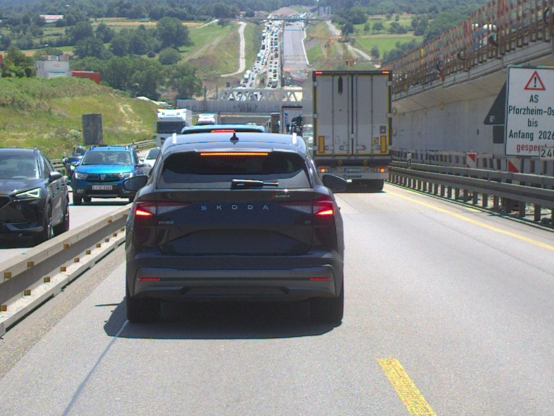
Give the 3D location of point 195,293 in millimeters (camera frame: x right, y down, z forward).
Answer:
(-635, 657, 13412)

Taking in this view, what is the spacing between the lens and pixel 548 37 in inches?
1969

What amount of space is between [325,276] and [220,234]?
877 millimetres

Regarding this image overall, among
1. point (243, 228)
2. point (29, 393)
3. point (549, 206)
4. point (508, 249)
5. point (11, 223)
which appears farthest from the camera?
point (549, 206)

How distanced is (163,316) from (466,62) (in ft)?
195

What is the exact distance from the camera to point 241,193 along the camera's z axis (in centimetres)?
1348

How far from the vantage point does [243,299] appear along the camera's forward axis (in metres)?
13.5

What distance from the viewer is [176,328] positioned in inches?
550

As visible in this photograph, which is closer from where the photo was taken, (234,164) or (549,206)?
(234,164)

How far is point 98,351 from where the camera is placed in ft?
41.7

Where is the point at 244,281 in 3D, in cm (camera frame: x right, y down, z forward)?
(-26, 56, 1335)

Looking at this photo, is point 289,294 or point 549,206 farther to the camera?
point 549,206

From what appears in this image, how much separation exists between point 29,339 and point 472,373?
3.73 metres

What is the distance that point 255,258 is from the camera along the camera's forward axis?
13448 mm

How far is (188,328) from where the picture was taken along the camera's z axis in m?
14.0

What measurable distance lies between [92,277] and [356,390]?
9.16 m

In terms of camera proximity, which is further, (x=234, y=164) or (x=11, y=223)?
(x=11, y=223)

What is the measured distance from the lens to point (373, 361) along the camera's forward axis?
12061 mm

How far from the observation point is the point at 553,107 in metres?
38.1

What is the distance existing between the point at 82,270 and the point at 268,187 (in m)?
5.59

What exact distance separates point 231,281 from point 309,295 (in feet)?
2.11

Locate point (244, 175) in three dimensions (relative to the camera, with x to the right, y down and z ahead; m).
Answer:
(-0.26, -0.25, 13.50)

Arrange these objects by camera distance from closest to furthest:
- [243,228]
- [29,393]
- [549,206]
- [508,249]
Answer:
[29,393], [243,228], [508,249], [549,206]
